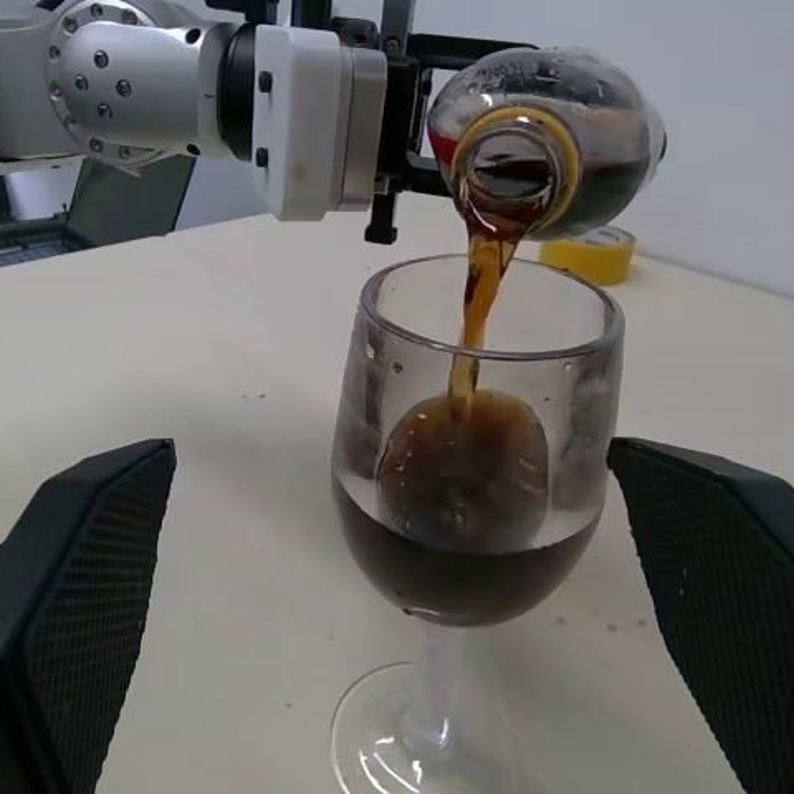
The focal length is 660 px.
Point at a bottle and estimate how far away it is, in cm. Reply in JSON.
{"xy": [545, 136], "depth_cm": 14.4}
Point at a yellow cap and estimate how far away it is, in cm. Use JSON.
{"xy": [596, 255], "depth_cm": 61.9}
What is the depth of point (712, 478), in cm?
7.7
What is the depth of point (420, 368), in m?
0.147
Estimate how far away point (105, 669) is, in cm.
7.2
